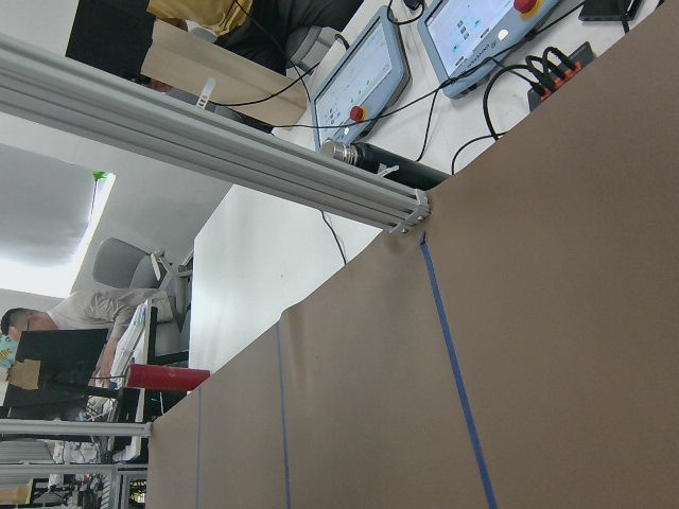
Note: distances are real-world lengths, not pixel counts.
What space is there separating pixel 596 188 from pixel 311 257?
708 mm

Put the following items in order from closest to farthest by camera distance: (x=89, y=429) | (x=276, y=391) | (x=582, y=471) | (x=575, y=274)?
(x=582, y=471), (x=575, y=274), (x=276, y=391), (x=89, y=429)

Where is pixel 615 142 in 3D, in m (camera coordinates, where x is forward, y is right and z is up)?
(0.450, 0.253, 0.102)

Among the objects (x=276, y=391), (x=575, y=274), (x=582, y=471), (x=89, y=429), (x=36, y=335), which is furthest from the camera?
(x=36, y=335)

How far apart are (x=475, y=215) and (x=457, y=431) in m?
0.242

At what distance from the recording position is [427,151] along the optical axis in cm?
83.4

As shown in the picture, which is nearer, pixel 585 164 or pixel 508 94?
pixel 585 164

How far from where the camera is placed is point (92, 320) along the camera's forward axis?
2734 millimetres

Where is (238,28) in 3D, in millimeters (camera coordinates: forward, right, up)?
(1495, -313, 686)

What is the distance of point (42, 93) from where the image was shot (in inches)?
16.16

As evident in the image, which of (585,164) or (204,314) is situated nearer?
(585,164)

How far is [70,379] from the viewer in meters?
2.128

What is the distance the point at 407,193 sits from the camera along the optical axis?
2.017ft

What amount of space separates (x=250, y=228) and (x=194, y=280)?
45.1 centimetres

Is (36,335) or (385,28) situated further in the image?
(36,335)

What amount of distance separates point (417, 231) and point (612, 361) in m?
0.292

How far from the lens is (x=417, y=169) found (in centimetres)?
69.7

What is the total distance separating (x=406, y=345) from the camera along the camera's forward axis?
62.4 centimetres

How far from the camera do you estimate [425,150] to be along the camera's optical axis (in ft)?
2.746

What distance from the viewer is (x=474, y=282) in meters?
0.554

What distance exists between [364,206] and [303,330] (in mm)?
322

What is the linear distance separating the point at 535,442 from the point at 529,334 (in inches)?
3.94

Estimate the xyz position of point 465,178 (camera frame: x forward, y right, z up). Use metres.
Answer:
(0.598, 0.152, 0.091)
